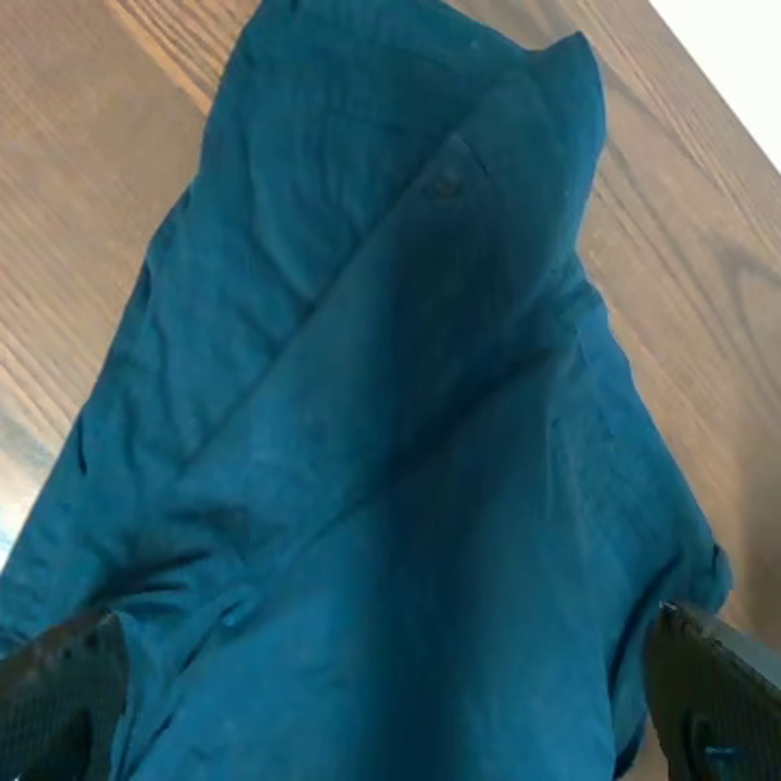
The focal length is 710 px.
* **forward distance from the jaw tips along the gripper's axis to the cloth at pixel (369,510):** 236 millimeters.
* **the cloth L-R distance from jaws:** Left by 9 millimeters.
